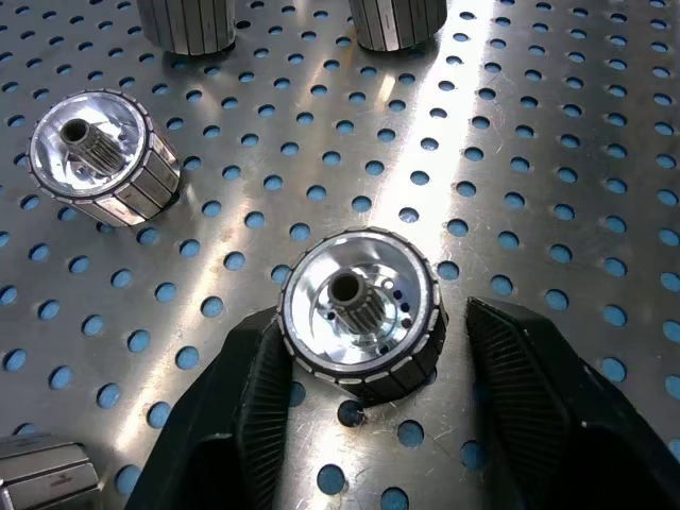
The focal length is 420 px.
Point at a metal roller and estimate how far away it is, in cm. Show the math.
Pixel: (390, 26)
Edges: (355, 25), (441, 25)
Apparent size = 441 - 355 = 86 px
Actual size ~ 3.3 cm
Distance = focal length * actual size / apparent size = 420 * 3.3 / 86 = 16.1 cm
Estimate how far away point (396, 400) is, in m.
0.100
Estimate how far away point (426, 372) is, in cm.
9.8
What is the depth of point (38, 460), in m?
0.084
